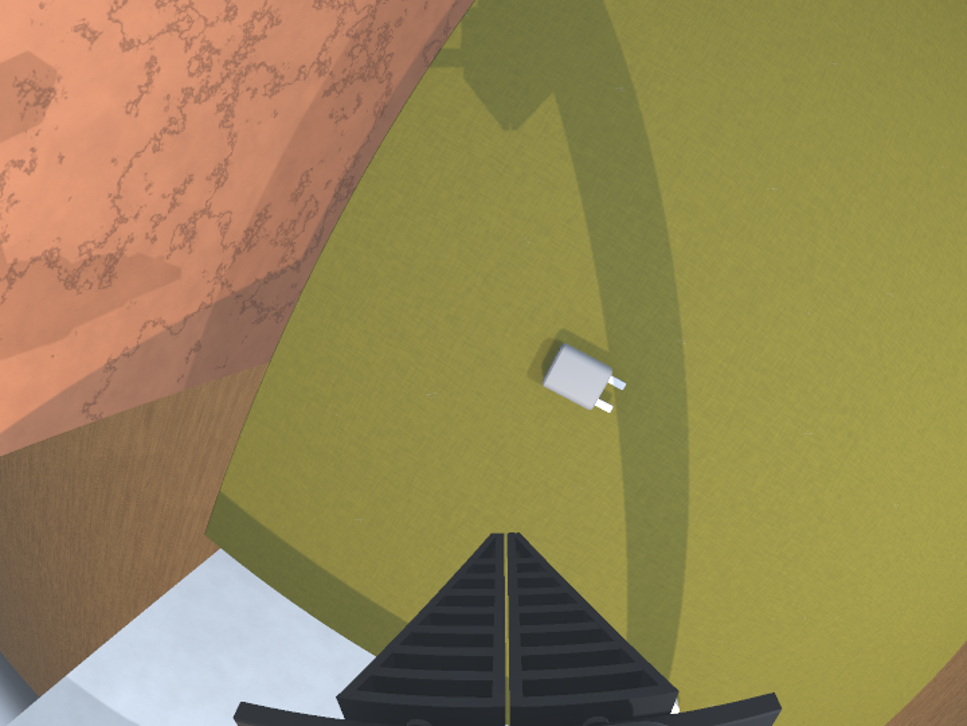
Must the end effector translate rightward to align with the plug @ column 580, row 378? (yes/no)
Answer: Yes
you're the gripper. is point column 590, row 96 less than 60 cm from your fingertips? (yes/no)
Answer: Yes
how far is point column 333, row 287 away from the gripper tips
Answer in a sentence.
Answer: Distance from the claw tips to point column 333, row 287 is estimated at 34.0 cm.
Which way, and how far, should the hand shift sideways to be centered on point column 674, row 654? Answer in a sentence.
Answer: Lining my fingers up with point column 674, row 654 takes a sideways move of 19.4 cm right.
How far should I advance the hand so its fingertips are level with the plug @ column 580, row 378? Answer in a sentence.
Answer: In the pointing direction, the distance still to close between the jaws and the plug @ column 580, row 378 is 24.4 cm.
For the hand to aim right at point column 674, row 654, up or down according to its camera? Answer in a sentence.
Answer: In the wrist camera image, pointing straight at point column 674, row 654 requires the gripper to move down.
